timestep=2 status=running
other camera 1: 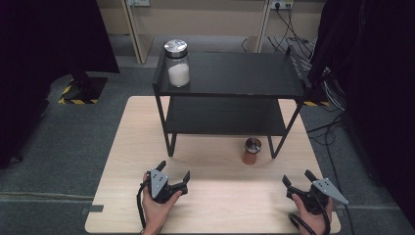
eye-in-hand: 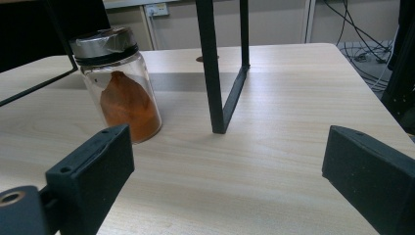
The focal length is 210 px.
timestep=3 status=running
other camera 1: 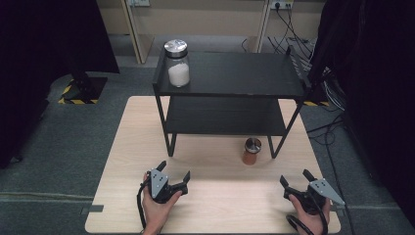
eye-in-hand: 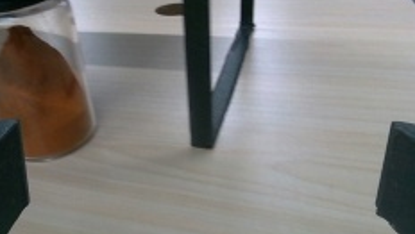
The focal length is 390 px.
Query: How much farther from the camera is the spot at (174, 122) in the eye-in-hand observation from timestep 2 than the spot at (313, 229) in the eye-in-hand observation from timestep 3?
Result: 7.1 cm
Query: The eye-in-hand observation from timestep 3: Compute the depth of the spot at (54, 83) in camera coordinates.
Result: 15.9 cm
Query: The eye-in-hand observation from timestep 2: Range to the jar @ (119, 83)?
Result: 16.2 cm
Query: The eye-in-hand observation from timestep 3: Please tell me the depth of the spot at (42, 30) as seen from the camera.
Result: 14.7 cm
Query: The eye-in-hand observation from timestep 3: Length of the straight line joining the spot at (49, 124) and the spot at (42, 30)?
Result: 4.2 cm
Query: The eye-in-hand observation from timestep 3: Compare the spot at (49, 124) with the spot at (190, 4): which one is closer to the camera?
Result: the spot at (190, 4)
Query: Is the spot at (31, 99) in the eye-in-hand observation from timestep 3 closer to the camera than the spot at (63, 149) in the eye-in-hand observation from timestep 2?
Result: yes
